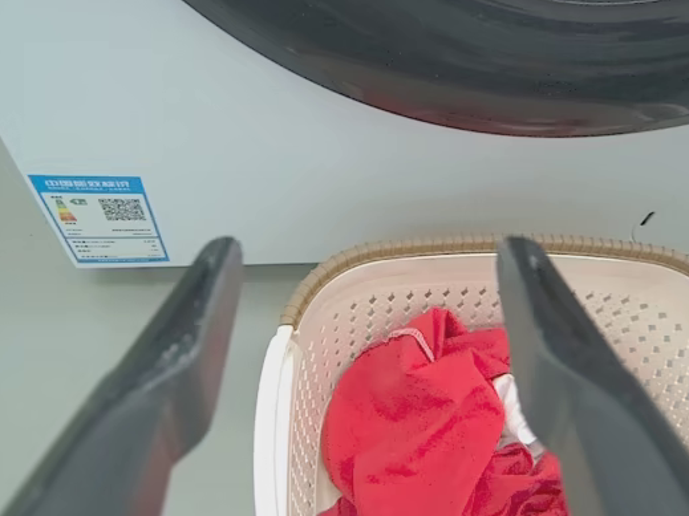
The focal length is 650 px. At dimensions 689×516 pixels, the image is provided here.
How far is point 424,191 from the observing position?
43.0 centimetres

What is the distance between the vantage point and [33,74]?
1.098ft

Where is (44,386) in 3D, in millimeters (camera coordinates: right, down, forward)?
(-202, 86, 443)

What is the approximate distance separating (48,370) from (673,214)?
465 millimetres

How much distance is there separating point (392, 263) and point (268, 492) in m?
0.138

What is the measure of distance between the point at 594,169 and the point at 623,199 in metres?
0.052

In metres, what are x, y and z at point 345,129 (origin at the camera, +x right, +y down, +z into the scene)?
(0.001, -0.075, 0.375)

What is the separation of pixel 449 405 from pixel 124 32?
0.866 ft

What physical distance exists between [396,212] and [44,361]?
10.38 inches

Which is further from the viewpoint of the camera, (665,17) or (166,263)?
(166,263)

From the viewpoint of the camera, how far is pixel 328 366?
1.312 ft

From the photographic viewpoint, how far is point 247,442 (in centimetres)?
43.2

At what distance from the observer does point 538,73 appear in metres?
0.302

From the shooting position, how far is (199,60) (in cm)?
32.8

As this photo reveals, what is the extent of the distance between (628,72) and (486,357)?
7.34 inches

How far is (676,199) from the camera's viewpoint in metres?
0.461

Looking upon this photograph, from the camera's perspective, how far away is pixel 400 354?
0.398 m

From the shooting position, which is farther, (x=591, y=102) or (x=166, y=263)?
(x=166, y=263)

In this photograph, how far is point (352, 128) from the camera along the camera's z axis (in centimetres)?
37.3

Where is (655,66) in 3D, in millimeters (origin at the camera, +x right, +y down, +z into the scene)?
(151, -93, 305)
